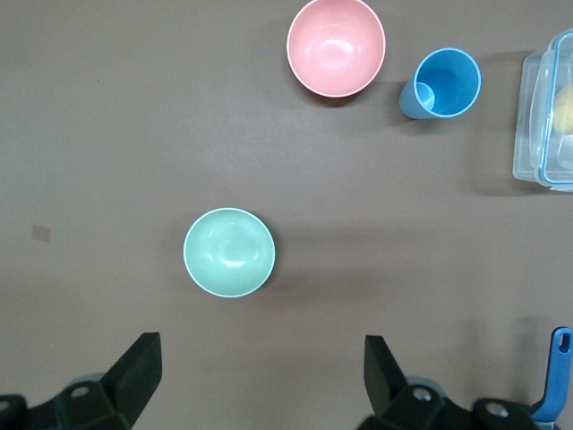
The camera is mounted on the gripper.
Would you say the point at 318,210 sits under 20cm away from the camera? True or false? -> False
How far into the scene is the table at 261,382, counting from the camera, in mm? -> About 590mm
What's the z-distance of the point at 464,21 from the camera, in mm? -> About 514mm
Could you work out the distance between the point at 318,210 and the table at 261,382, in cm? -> About 30.9cm
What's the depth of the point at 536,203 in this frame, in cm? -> About 54.8cm
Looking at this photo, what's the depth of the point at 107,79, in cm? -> About 52.8cm
